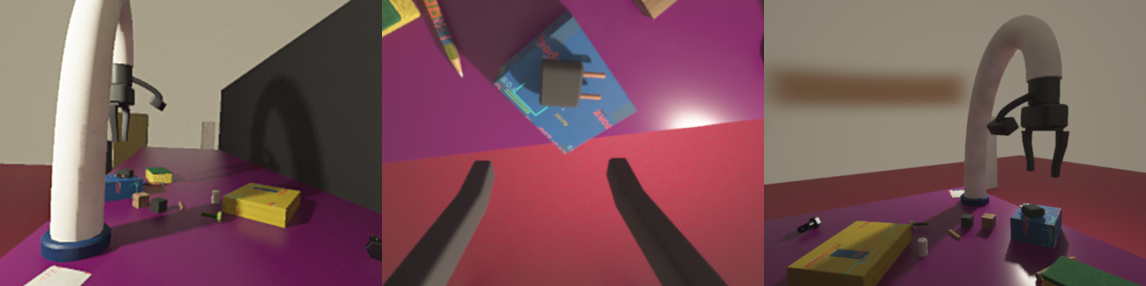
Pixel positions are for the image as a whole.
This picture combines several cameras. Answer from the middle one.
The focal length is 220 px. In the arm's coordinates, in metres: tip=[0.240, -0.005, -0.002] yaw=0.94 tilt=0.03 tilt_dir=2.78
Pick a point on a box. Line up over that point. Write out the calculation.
Box: at (564, 119)
Going straight down, the gripper lands at: (549, 106)
Gap right in the picture ≈ 0.013 m
Gap up in the picture ≈ -0.023 m
Picture right, in the arm's axes = (cos(yaw), sin(yaw)) = (cos(0.94), sin(0.94)) = (0.590, 0.808)
Picture up, in the arm's axes = (-sin(yaw), cos(yaw)) = (-0.808, 0.590)
Move = gap right × picture right + gap up × picture up = 0.013 × (0.590, 0.808) + (-0.023) × (-0.808, 0.590) = (0.026, -0.003) m
New position = tip + move = (0.240, -0.005) + (0.026, -0.003) = (0.266, -0.008) m
Length of the move = √(0.026² + (-0.003)²) = 0.026 m
Lined up already (within 0.02 m)? 0.026 ≥ 0.02, so no
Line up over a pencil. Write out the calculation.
Pencil: at (434, 11)
Going straight down, the gripper lands at: (549, 106)
Gap right in the picture ≈ -0.099 m
Gap up in the picture ≈ 0.068 m
Picture right, in the arm's axes = (cos(yaw), sin(yaw)) = (cos(0.94), sin(0.94)) = (0.590, 0.808)
Picture up, in the arm's axes = (-sin(yaw), cos(yaw)) = (-0.808, 0.590)
Move = gap right × picture right + gap up × picture up = -0.099 × (0.590, 0.808) + 0.068 × (-0.808, 0.590) = (-0.113, -0.040) m
New position = tip + move = (0.240, -0.005) + (-0.113, -0.040) = (0.127, -0.045) m
Length of the move = √((-0.113)² + (-0.040)²) = 0.120 m
Lined up already (within 0.02 m)? 0.120 ≥ 0.02, so no
